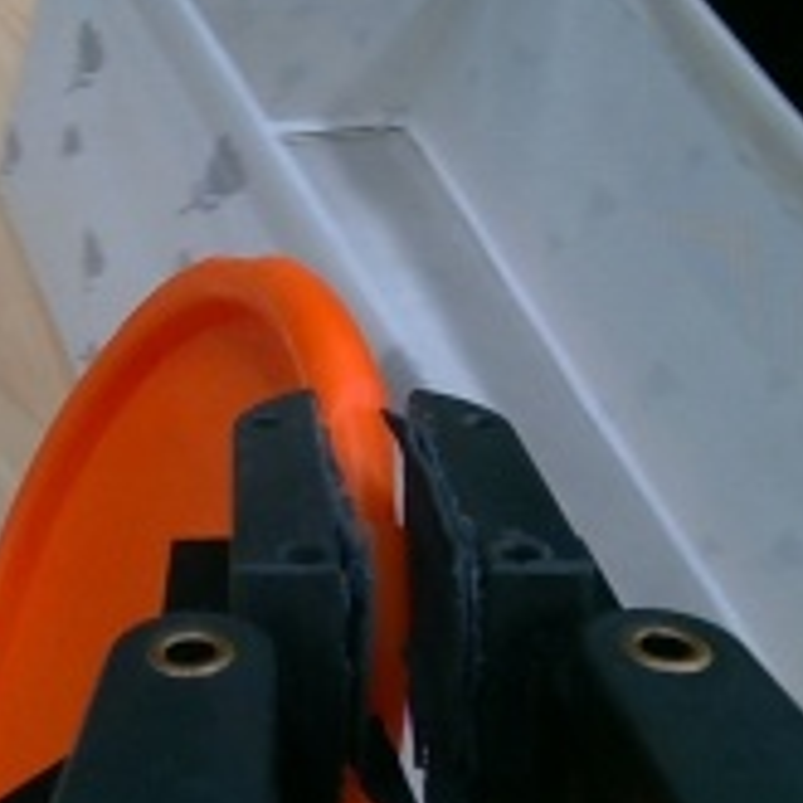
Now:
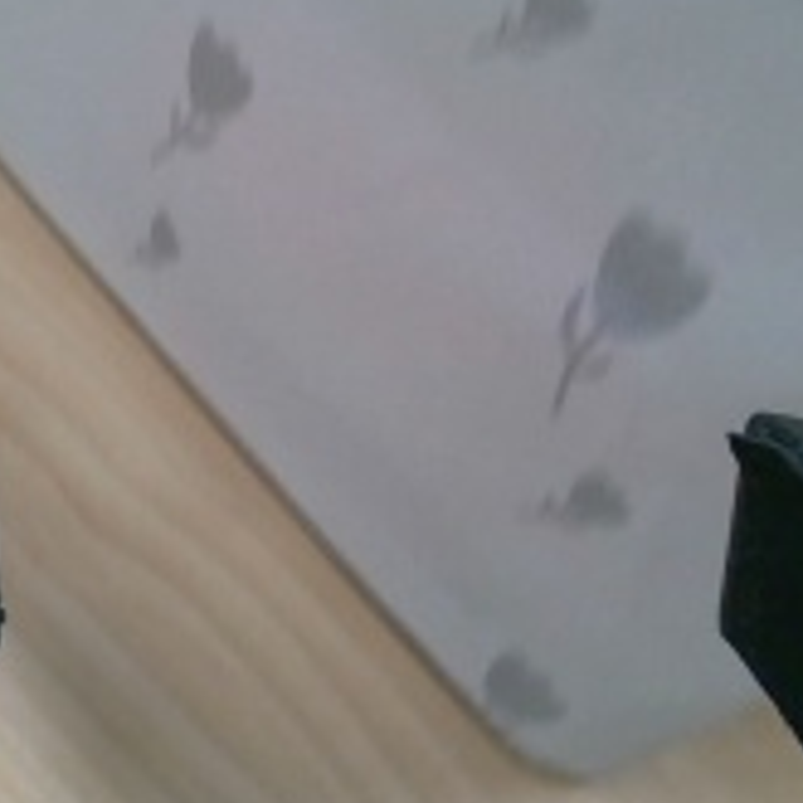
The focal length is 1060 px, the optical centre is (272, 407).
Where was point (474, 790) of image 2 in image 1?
out of view
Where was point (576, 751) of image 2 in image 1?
out of view
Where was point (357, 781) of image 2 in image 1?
out of view
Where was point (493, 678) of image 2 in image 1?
out of view
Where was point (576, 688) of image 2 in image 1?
out of view
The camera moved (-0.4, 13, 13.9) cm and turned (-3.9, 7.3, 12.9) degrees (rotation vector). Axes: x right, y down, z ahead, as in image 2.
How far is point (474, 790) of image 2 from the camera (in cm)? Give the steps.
In image 1: out of view, so can't triangulate
Depth by eye ≈ 23.7 cm
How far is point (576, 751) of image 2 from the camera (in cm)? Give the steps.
In image 1: out of view, so can't triangulate
Depth by eye ≈ 23.1 cm
